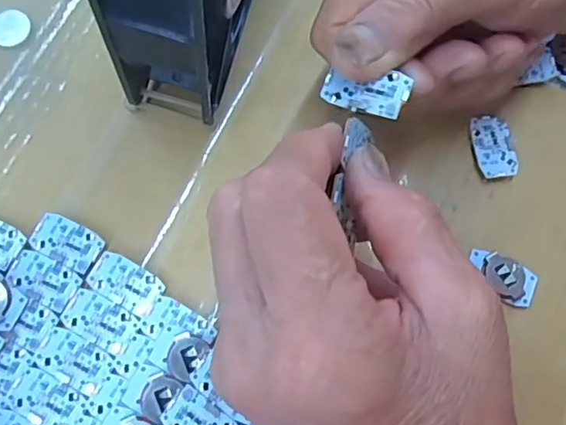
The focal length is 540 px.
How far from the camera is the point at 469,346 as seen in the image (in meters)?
0.140

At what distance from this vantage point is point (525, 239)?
0.782 ft

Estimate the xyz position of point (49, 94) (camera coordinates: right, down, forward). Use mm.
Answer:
(-111, -56, 261)

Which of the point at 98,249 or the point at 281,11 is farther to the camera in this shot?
the point at 281,11

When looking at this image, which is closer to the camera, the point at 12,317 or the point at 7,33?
the point at 12,317

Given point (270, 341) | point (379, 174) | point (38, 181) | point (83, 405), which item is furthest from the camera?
point (38, 181)

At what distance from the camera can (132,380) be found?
216 mm

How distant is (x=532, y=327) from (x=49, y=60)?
25.1 cm

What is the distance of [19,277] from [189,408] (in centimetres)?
9.2

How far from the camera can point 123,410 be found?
0.211m

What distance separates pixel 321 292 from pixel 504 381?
0.200 ft

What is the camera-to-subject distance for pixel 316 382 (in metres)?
0.117

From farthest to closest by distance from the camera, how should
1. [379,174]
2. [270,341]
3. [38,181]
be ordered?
[38,181], [379,174], [270,341]

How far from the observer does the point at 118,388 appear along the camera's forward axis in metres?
0.217

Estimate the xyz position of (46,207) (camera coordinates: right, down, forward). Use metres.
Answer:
(-0.105, -0.002, 0.244)

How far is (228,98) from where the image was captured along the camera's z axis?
26.0 centimetres

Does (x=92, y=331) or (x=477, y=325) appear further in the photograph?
(x=92, y=331)

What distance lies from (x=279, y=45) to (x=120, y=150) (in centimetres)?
9.2

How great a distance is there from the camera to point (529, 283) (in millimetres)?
232

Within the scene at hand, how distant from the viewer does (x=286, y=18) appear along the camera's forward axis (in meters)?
0.272

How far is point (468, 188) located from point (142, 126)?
154 millimetres

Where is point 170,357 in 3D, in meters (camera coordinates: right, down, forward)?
(-0.045, 0.057, 0.215)

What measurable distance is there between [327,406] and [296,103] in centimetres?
17.0
